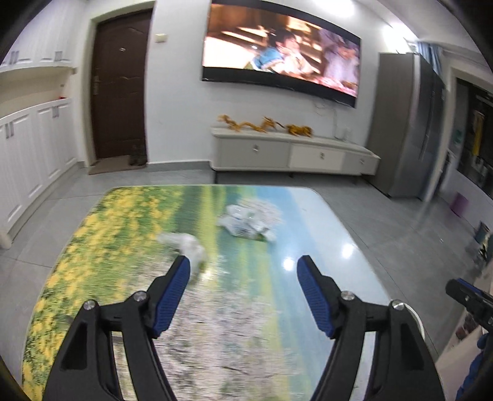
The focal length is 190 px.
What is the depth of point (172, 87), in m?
1.256
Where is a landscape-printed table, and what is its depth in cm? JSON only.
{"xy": [102, 241], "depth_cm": 27.8}
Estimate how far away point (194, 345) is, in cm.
16.7
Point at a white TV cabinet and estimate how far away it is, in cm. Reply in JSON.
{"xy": [293, 151], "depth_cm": 150.2}
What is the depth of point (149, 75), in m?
1.145
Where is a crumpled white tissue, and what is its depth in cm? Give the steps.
Position in the image: (186, 243)
Edges: (172, 232), (201, 270)
Size in the image = sqrt((201 - 172)^2 + (270 - 232)^2) = 48 px
Real size ≈ 7.2 cm
Depth = focal length * real size / size in the image = 190 * 7.2 / 48 = 28.5 cm
